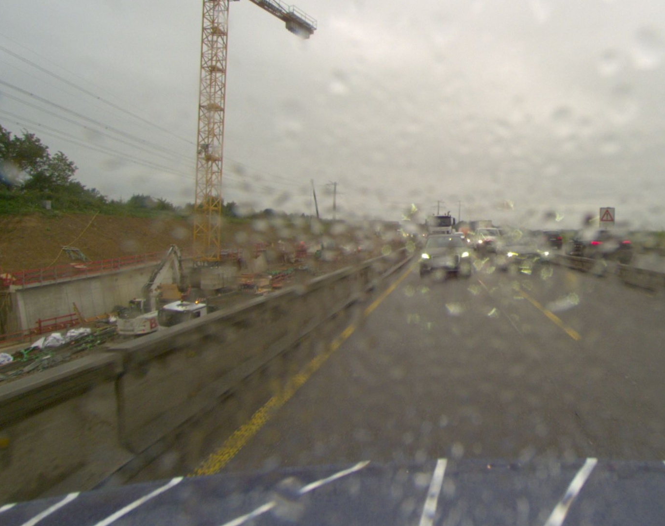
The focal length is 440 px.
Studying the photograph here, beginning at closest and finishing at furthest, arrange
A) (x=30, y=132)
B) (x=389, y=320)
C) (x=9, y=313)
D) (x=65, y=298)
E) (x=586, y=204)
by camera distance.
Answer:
(x=389, y=320) → (x=586, y=204) → (x=9, y=313) → (x=65, y=298) → (x=30, y=132)

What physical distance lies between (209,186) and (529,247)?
37.7m

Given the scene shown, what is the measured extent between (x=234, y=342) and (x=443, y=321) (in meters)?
4.32

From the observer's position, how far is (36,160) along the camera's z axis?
71.9m

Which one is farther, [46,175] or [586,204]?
[46,175]

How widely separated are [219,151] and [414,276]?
35246mm

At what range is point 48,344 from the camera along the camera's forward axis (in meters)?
36.5

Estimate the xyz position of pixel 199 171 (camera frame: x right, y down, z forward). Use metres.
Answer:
(-11.86, -8.97, 46.92)

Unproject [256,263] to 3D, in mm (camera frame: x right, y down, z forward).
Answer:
(-11910, -76, 85079)

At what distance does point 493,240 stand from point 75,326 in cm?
3707

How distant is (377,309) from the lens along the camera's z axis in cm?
993

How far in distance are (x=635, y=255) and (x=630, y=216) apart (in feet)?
76.5

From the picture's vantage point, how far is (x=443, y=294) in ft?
37.7

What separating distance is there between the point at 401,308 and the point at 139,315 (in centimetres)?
2802

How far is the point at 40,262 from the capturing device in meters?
49.8

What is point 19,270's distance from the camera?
47026 mm

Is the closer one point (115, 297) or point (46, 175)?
point (115, 297)

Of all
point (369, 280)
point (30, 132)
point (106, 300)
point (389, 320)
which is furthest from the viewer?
point (30, 132)

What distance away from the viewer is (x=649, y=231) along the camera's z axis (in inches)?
1571

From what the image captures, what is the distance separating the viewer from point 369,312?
9469 mm

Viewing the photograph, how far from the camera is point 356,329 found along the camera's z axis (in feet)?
26.1

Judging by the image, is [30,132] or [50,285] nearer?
[50,285]

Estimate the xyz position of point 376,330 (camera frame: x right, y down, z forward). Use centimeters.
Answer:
(87, 116, 778)
